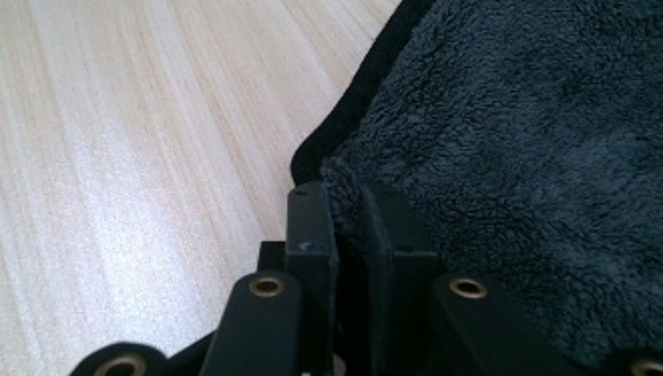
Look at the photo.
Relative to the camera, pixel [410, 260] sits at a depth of 2.8 in.
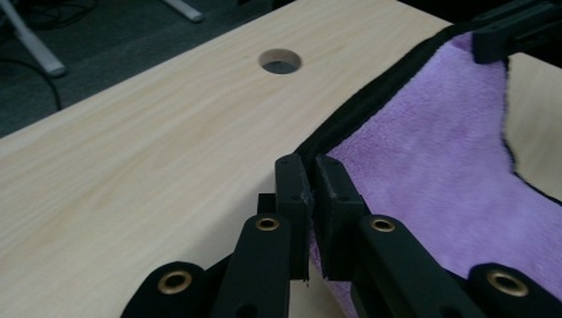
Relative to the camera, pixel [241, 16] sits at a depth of 68.8 in.
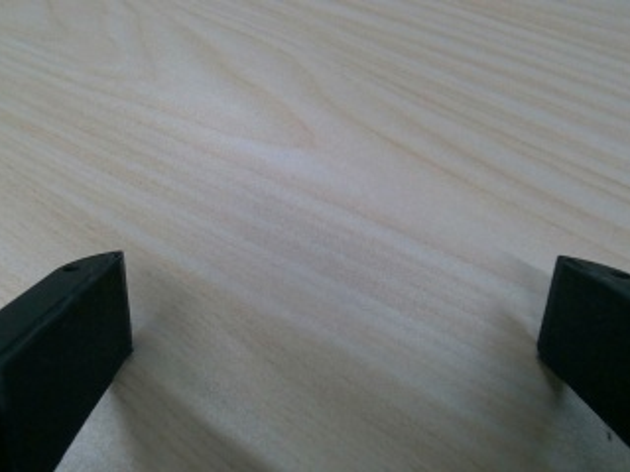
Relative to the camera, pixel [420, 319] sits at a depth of 4.0 in.
